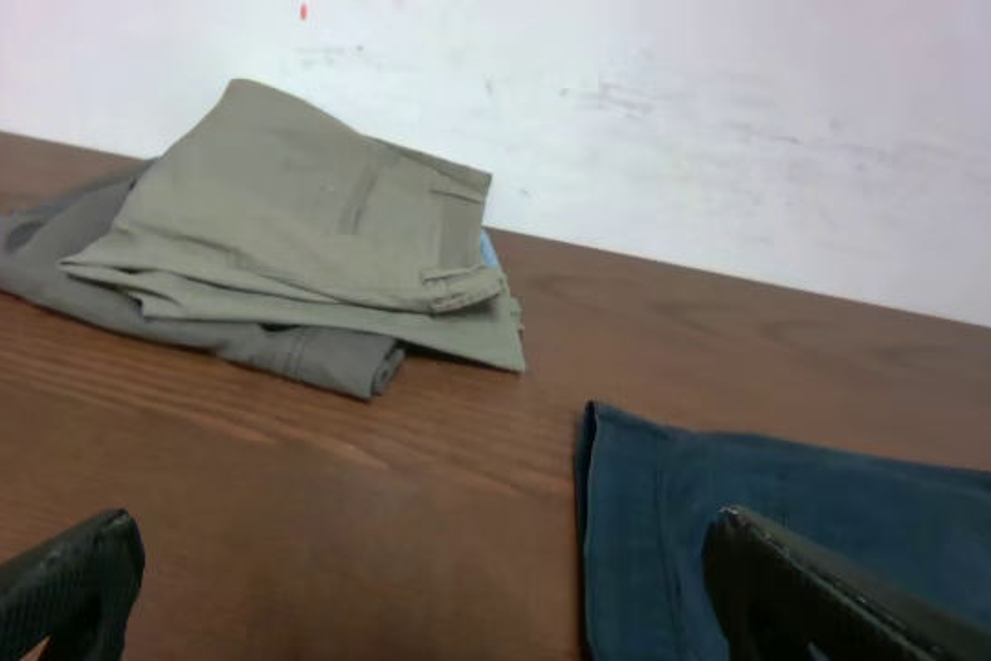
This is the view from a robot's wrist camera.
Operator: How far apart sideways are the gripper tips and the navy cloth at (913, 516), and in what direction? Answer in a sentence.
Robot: With respect to the gripper tips, the lateral displacement of the navy cloth at (913, 516) is 11.2 in to the right.
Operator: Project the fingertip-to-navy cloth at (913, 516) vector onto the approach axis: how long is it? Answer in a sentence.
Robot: In the pointing direction, the distance still to close between the jaws and the navy cloth at (913, 516) is 7.5 in.
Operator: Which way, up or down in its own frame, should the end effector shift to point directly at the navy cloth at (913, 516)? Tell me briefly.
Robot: It's down.
